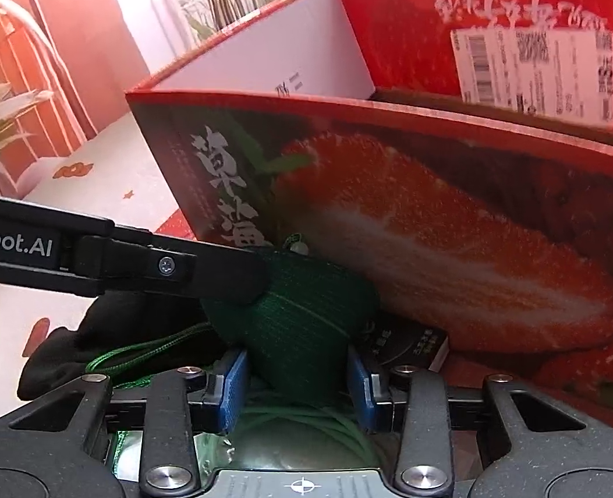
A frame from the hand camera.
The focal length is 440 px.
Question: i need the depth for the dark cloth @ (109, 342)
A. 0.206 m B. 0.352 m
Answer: A

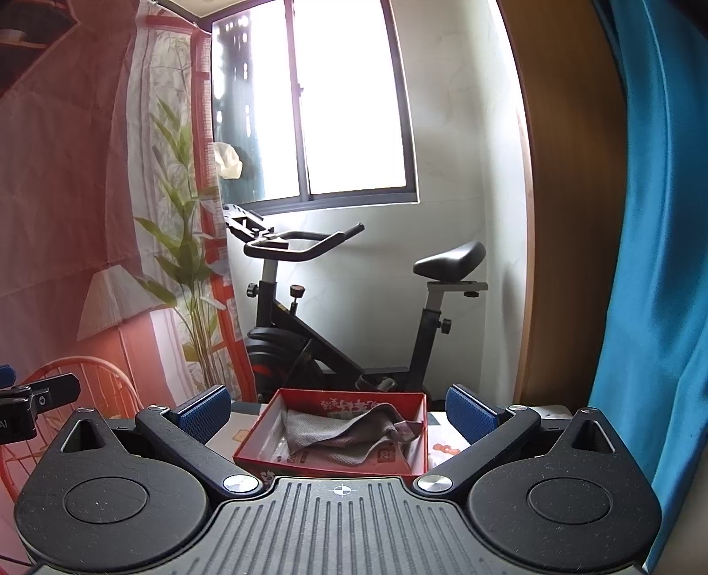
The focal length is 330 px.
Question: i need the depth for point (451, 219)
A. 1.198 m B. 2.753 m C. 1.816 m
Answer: A

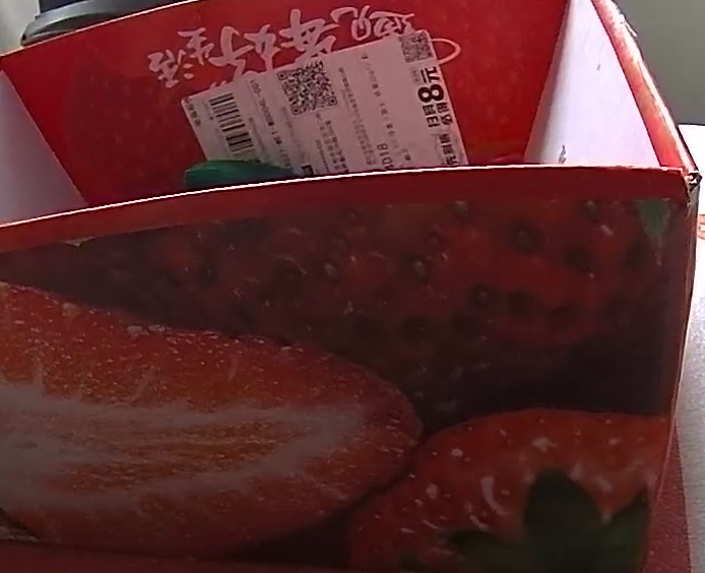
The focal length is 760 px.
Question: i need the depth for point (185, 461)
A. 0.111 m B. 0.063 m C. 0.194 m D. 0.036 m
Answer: C

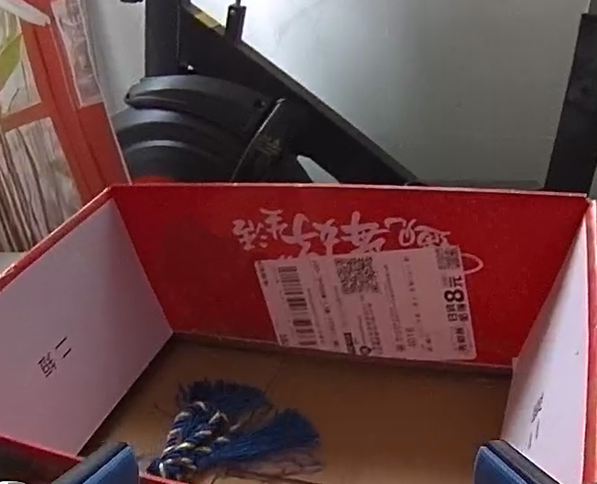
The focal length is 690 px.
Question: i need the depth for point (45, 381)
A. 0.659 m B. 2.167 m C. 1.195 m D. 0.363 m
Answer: D

